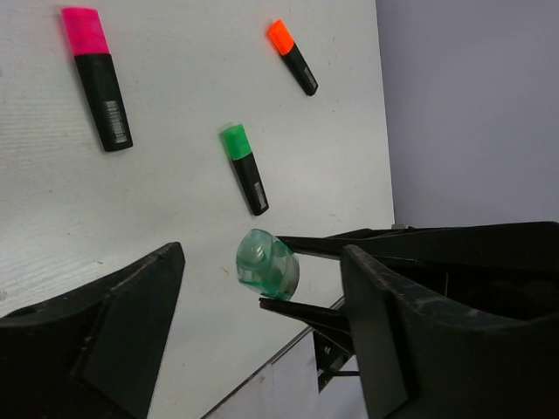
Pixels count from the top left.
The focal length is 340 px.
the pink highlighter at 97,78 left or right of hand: left
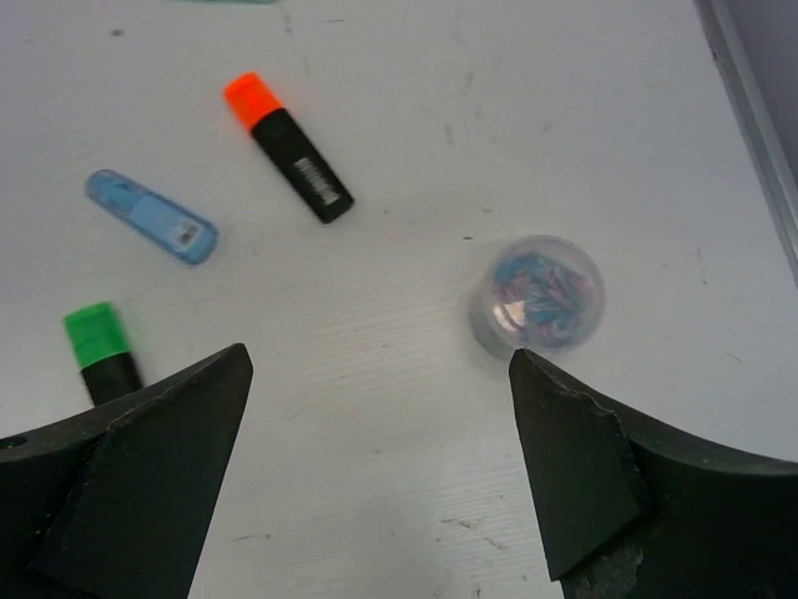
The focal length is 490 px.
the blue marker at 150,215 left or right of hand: left
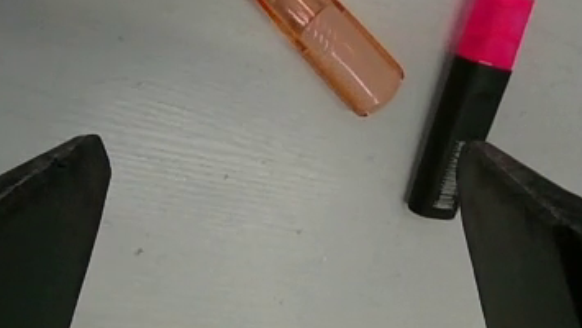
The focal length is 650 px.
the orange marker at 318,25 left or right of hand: right
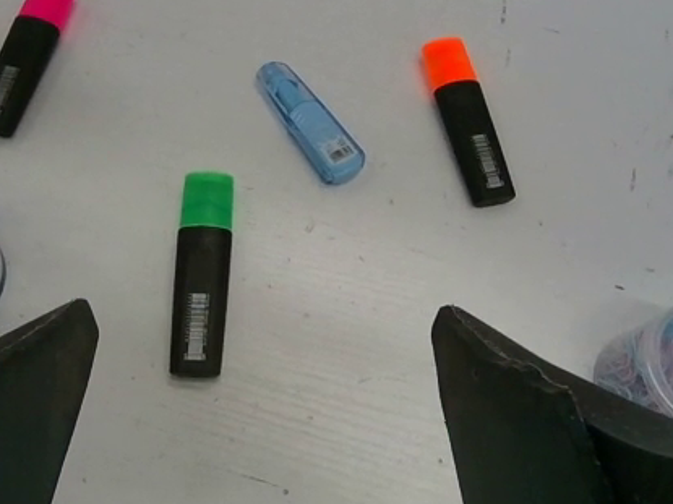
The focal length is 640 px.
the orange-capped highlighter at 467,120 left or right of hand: right
